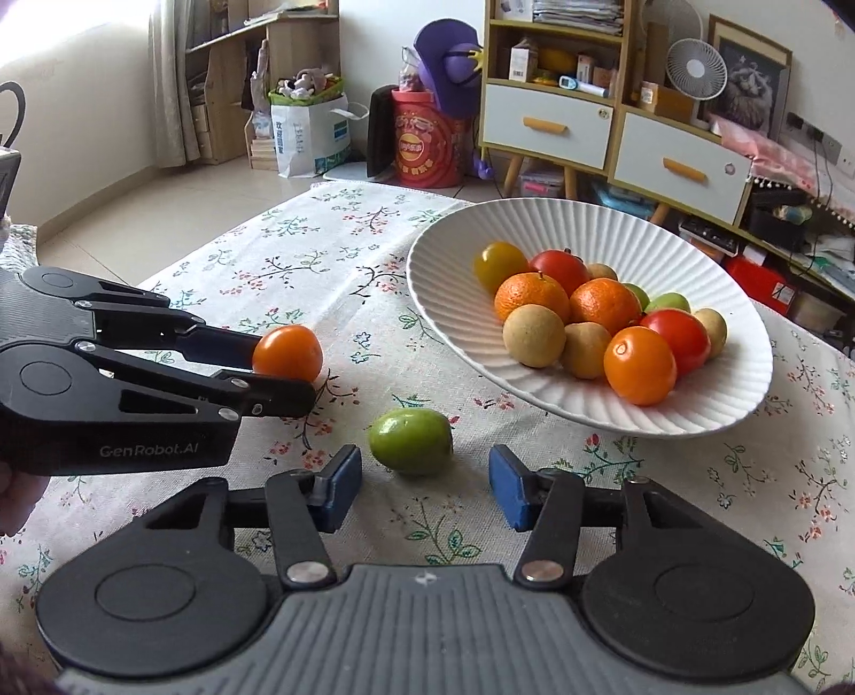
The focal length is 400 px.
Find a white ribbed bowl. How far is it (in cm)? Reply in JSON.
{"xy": [720, 394], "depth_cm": 14.2}
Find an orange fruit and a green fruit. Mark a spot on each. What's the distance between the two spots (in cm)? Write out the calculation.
Orange fruit: at (527, 288), depth ~ 17.5 cm
Green fruit: at (411, 440), depth ~ 14.4 cm
Difference in the image plane ~ 8.1 cm
Depth difference = 17.5 - 14.4 = 3.1 cm
Straight-line distance = sqrt(difference in the image plane**2 + depth difference**2) = sqrt(8.1**2 + 3.1**2) = 8.7 cm
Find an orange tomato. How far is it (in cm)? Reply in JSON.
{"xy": [639, 363], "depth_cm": 13.3}
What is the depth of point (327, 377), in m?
0.198
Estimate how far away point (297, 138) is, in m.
1.264
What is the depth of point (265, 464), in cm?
16.0
